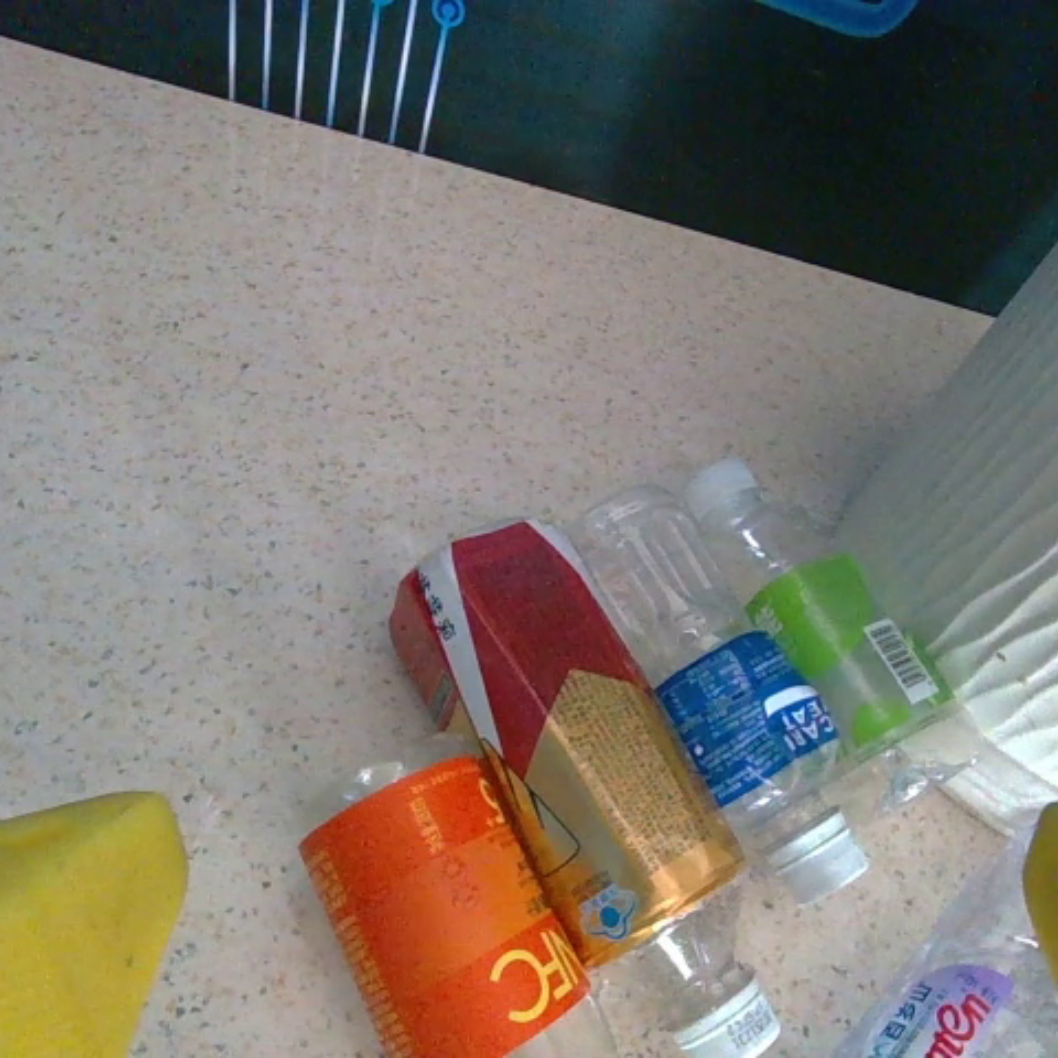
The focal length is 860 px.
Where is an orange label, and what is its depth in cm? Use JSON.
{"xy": [466, 968], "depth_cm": 22.3}
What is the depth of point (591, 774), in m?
0.260
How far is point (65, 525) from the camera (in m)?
0.316
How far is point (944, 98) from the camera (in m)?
0.506
